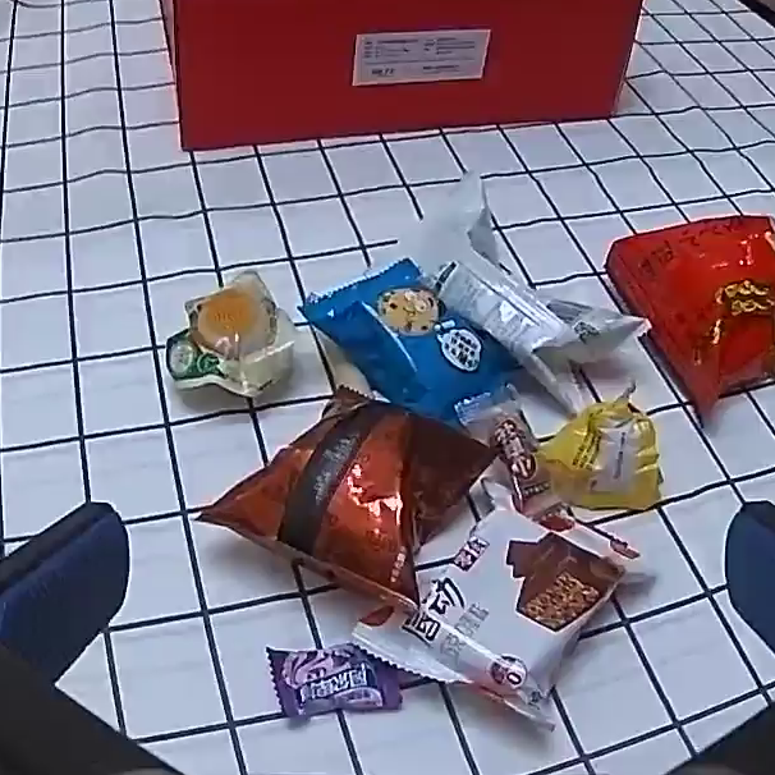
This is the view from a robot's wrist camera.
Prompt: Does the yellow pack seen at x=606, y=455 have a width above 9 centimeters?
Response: no

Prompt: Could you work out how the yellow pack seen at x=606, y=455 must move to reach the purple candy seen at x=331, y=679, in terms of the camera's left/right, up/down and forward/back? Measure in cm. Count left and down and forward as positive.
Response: [10.5, 7.1, -5.7]

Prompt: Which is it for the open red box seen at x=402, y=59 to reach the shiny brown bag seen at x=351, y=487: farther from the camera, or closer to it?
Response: closer

